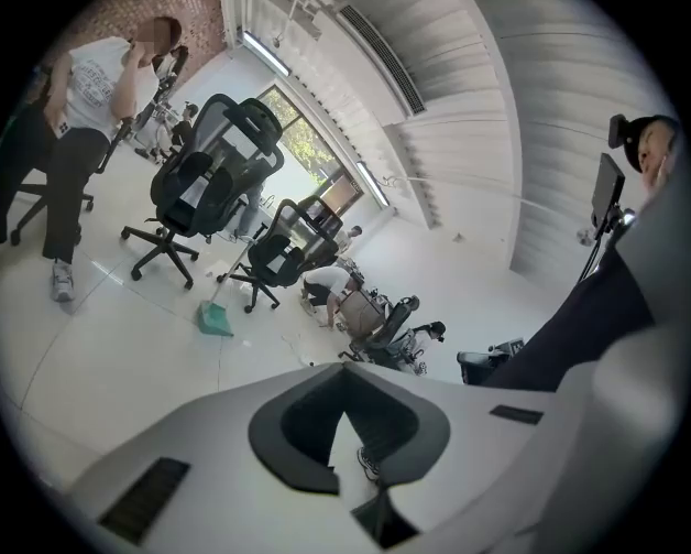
Tell which is farther away: the dustpan or pixel column 339, row 345. (Use 'N/A' if it's out of view.)
Answer:
Pixel column 339, row 345
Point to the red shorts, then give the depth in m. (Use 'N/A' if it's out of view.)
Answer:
N/A
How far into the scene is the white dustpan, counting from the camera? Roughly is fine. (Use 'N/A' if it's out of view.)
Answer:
N/A
Under 2 metres from the camera, pixel column 294, row 144? True or false?
Answer:
False
